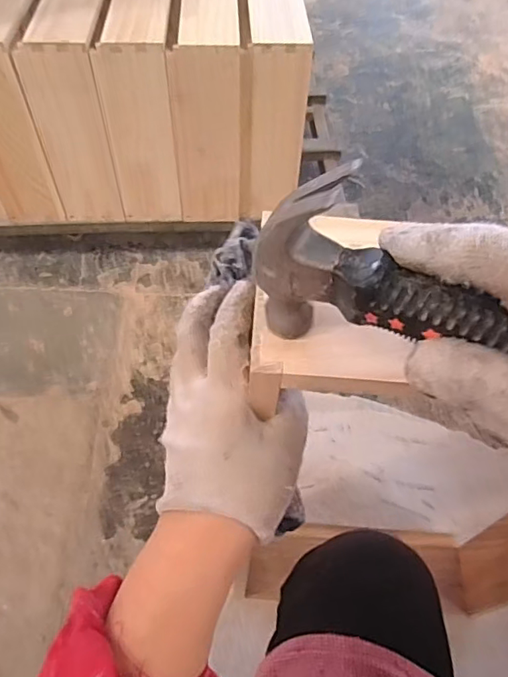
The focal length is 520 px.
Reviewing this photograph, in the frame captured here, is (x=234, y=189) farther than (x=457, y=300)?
Yes

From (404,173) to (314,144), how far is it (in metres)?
0.339

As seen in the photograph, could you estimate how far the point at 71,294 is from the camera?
117.1 centimetres

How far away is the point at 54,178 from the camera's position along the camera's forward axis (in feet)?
3.344

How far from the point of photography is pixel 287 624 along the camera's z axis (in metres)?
0.514

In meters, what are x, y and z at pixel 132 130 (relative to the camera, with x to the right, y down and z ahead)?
(-0.217, -0.373, 0.922)

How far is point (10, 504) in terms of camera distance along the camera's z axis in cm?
91.2

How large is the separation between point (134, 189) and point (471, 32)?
1.993 metres

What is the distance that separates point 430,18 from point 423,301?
2605mm

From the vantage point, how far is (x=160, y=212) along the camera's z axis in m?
1.093

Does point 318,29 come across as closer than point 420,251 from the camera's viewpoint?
No

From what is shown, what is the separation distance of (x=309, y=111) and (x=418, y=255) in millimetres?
1430

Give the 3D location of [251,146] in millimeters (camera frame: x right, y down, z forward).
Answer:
(-6, -363, 972)

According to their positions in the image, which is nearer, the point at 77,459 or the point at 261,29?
the point at 261,29

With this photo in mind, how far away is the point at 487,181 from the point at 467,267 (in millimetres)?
1551

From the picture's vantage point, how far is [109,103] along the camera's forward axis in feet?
2.885

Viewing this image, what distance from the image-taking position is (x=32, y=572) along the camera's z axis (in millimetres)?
856

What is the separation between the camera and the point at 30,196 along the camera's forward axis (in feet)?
3.464

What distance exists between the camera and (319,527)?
0.859m

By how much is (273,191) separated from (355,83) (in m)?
1.020

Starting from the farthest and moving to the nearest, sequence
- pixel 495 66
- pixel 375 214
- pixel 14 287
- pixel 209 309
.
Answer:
1. pixel 495 66
2. pixel 375 214
3. pixel 14 287
4. pixel 209 309

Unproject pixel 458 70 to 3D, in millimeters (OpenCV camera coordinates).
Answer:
(798, -1045, 1977)

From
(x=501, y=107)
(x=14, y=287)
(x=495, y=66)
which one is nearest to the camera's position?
(x=14, y=287)
